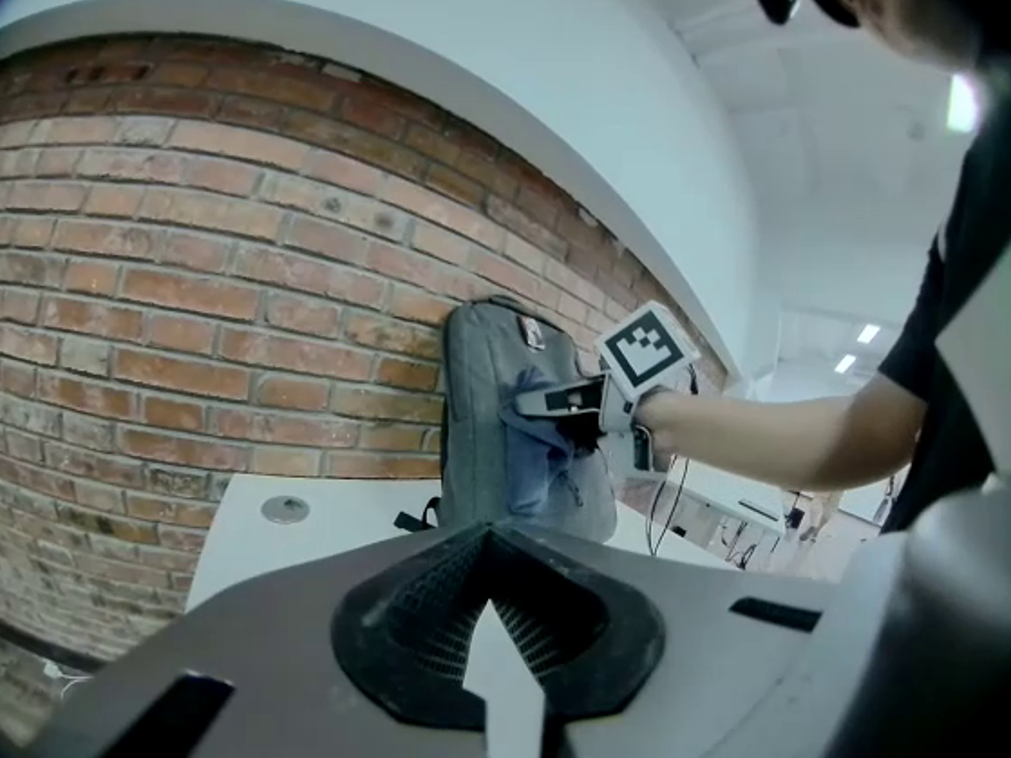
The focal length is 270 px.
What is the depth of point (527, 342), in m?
0.45
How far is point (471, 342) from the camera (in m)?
0.37
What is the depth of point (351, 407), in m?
0.42
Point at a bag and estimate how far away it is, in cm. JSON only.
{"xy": [487, 353], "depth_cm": 37.1}
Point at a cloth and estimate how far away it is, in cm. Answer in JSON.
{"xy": [539, 454], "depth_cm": 29.8}
